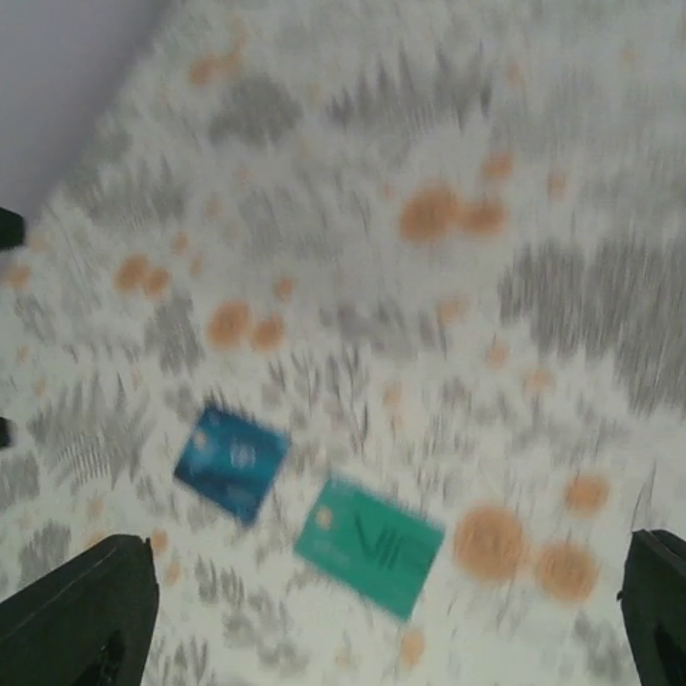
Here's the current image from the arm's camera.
Hey, is the blue credit card near x=235, y=450 at most 60 cm away from the gripper's fingertips if you measure in a straight line? True or false?

true

i want the teal-green credit card near x=365, y=542 where the blue credit card near x=235, y=450 is. how far left/right, up/down and forward/back in camera terms?

left by 9.0 cm, then up by 4.1 cm, then forward by 6.8 cm

